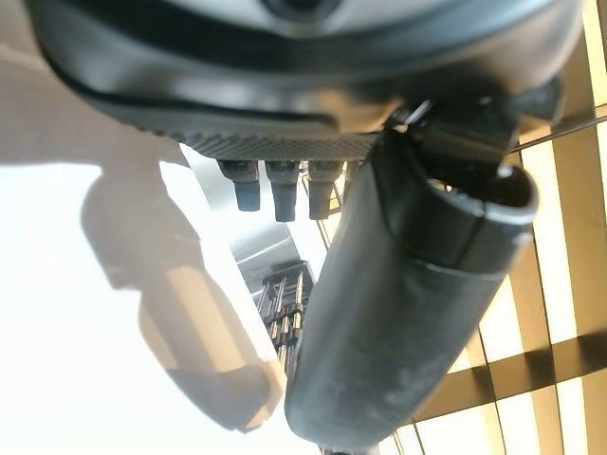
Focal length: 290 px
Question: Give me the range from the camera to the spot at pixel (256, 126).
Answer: Approximately 2.7in.

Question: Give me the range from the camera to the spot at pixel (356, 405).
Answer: Approximately 2.8in.

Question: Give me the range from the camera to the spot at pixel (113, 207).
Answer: Approximately 2.8in.

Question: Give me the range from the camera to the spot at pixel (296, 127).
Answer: Approximately 2.6in.

